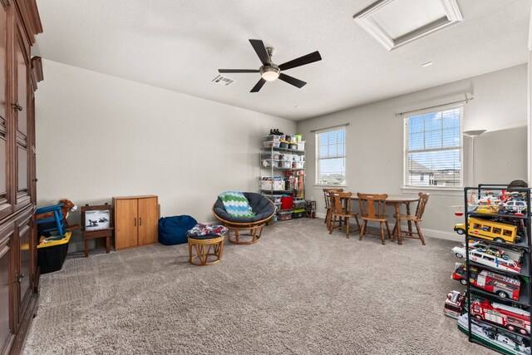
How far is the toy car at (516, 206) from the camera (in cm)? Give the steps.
Endpoints: (502, 205), (527, 206)
True size: about 15.3 cm
Apparent size = sqrt((527 - 502)^2 + (206 - 205)^2) = 25 px
Focal length: about 230 px
Distance from the camera = focal length * true size / apparent size = 230 * 15.3 / 25 = 140.8 cm
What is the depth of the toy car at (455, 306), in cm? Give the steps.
Endpoints: (454, 290), (454, 319)
True size: about 22.5 cm
Apparent size = 319 - 290 = 29 px
Distance from the camera = focal length * true size / apparent size = 230 * 22.5 / 29 = 178.4 cm
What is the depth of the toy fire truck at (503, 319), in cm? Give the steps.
Endpoints: (470, 305), (530, 324)
True size: about 40.0 cm
Apparent size = sqrt((530 - 470)^2 + (324 - 305)^2) = 63 px
Distance from the camera = focal length * true size / apparent size = 230 * 40.0 / 63 = 146.0 cm
